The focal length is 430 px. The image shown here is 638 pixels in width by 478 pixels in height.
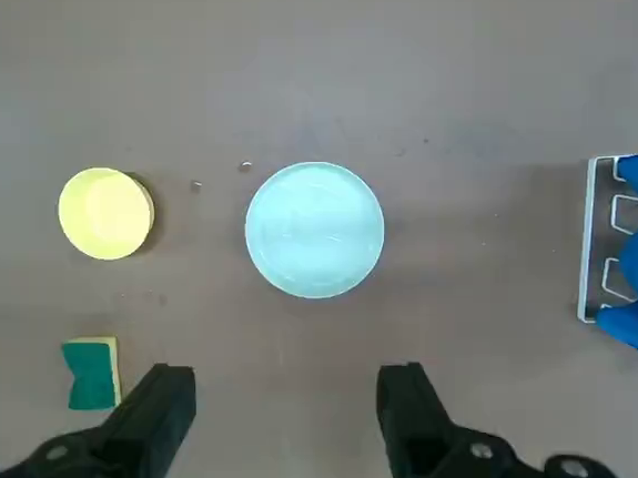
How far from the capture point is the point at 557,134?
21.82 inches

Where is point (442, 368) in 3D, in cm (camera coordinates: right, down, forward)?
(17.8, 18.8, 62.0)

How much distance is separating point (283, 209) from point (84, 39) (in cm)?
33.6

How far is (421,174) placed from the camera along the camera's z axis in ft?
1.866

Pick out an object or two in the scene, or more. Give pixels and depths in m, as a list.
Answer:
- plate (313, 230): 0.585 m
- dish (105, 214): 0.580 m
- small metal rack (596, 239): 0.570 m

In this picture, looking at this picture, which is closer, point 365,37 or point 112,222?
point 365,37

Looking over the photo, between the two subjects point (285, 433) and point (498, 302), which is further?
point (285, 433)

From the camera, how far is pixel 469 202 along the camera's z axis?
1.882 ft

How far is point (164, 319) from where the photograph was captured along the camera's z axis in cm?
61.7

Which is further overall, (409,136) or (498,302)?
(498,302)

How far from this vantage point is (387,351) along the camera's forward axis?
0.617 m

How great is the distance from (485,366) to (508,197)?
24.3 centimetres

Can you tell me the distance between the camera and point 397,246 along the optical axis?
1.928 feet

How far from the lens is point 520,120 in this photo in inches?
21.73

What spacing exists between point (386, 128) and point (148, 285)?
0.395 metres

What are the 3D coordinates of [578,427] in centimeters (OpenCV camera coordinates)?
(38.4, 27.9, 63.2)

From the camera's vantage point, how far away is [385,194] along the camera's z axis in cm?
57.5

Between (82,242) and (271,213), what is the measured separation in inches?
9.81
